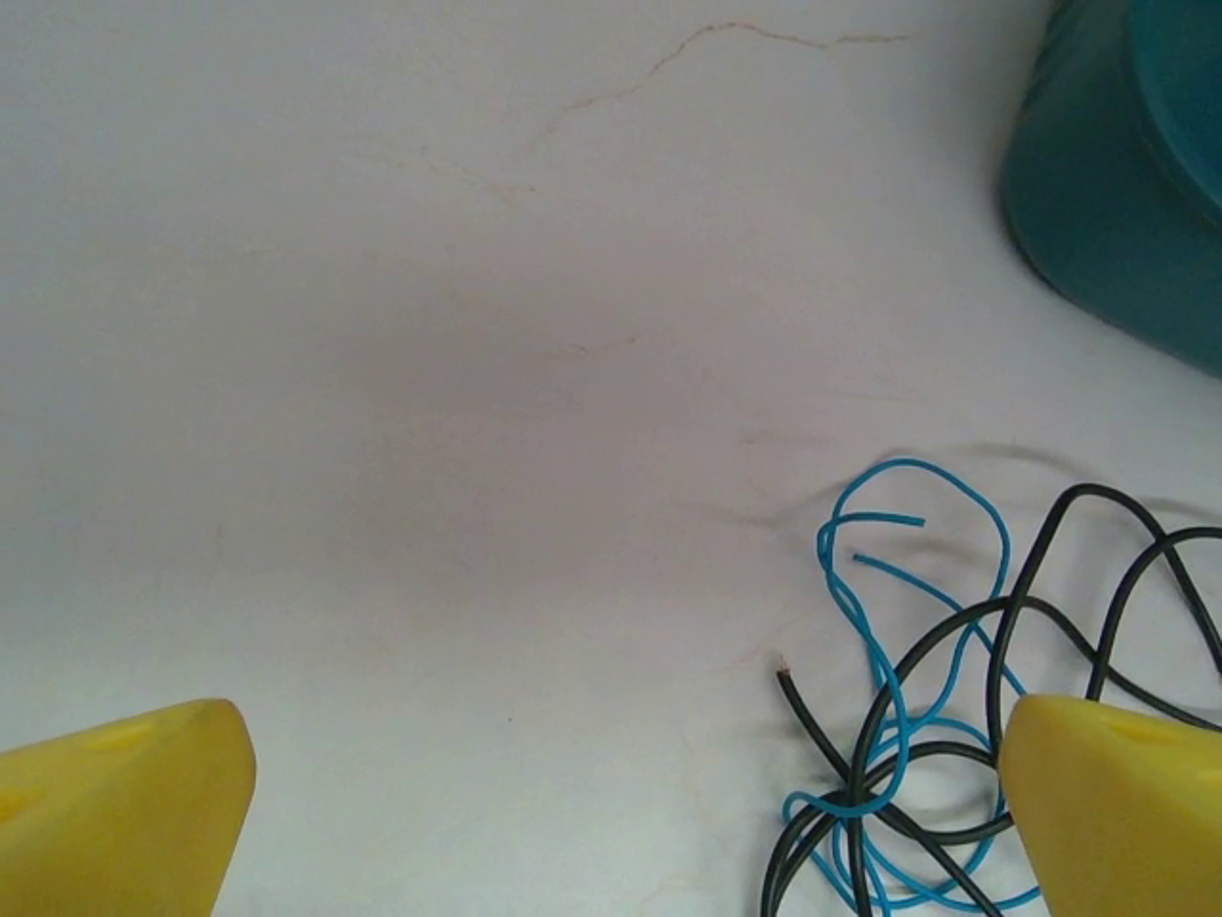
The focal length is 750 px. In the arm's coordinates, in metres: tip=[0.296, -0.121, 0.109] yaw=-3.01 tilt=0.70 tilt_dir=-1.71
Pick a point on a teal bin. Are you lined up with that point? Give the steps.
Teal bin: pixel (1114, 163)
Going straight down, the gripper lands at: (540, 685)
Offset right in the image ≈ 0.132 m
Offset up in the image ≈ 0.123 m
Image right, in the arm's axes = (cos(yaw), sin(yaw)) = (cos(-3.01), sin(-3.01)) = (-0.991, -0.131)
Image up, in the arm's axes = (-sin(yaw), cos(yaw)) = (0.131, -0.991)
Move = offset right × image right + offset up × image up = 0.132 × (-0.991, -0.131) + 0.123 × (0.131, -0.991) = (-0.115, -0.139) m
New position = tip + move = (0.296, -0.121) + (-0.115, -0.139) = (0.181, -0.260) m
Length of the move = √((-0.115)² + (-0.139)²) = 0.180 m
Lined up (within 0.02 m)? 0.180 ≥ 0.02, so no
